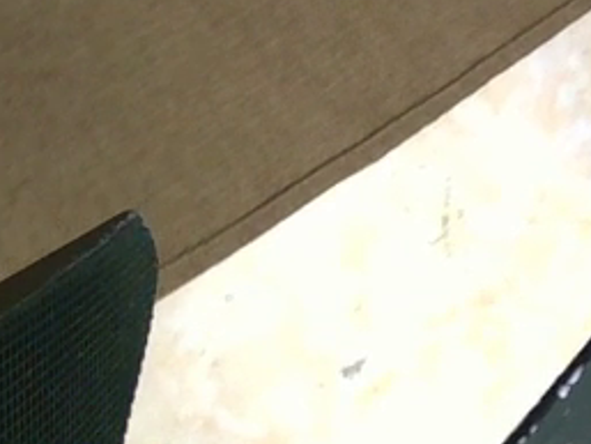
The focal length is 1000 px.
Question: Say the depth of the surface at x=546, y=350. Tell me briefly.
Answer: The surface at x=546, y=350 has a depth from the camera of 16.8 in.

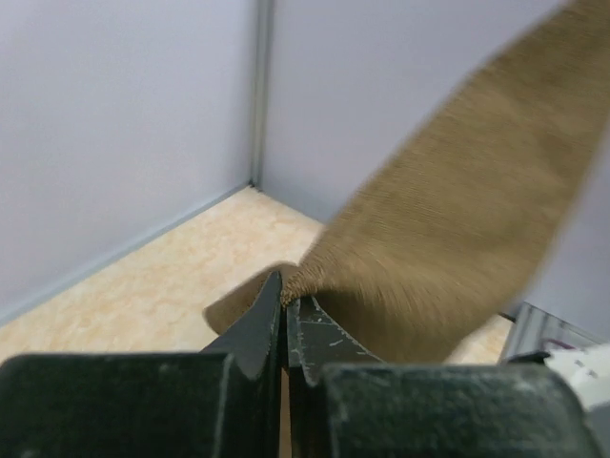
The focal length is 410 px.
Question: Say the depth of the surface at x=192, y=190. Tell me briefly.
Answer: The surface at x=192, y=190 has a depth from the camera of 38.3 in.

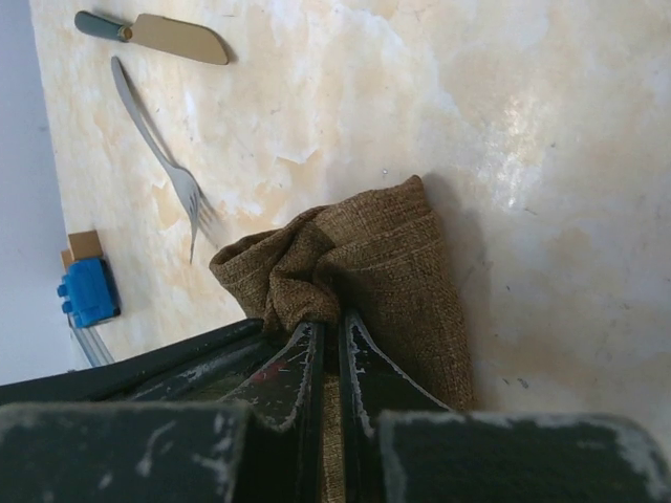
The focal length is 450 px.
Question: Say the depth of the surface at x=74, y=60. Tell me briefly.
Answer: The surface at x=74, y=60 has a depth from the camera of 14.7 in.

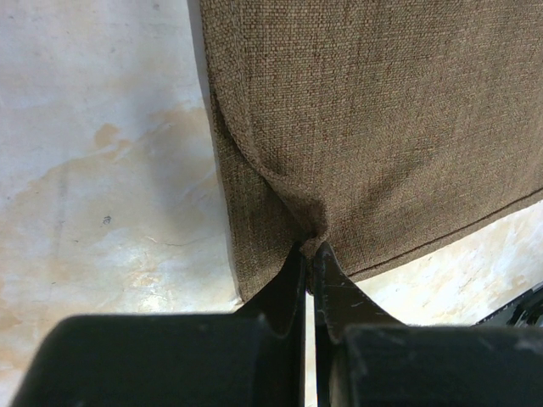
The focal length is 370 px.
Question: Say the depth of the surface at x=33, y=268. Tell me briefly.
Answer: The surface at x=33, y=268 has a depth from the camera of 4.3 in.

